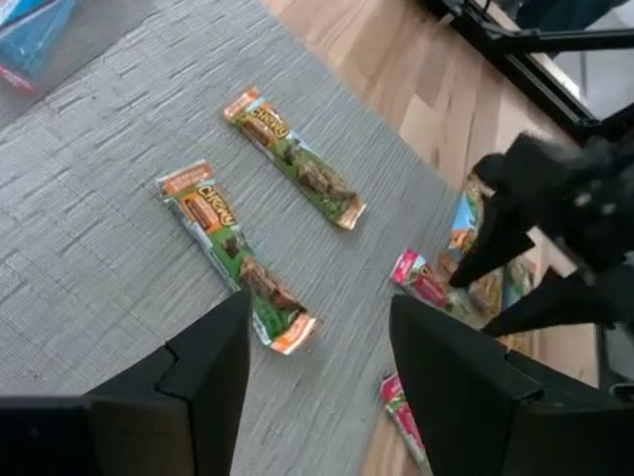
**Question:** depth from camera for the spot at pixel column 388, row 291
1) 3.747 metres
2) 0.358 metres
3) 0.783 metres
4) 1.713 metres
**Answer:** 2

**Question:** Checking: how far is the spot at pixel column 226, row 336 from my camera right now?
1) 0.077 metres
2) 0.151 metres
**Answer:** 1

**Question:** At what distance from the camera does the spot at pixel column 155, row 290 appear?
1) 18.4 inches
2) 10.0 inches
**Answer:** 2

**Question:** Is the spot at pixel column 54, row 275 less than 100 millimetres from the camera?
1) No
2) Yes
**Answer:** 1

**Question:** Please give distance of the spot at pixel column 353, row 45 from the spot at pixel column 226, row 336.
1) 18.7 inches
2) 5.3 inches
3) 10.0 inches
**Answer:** 1

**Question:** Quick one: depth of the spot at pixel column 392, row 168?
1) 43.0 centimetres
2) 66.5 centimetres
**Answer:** 1

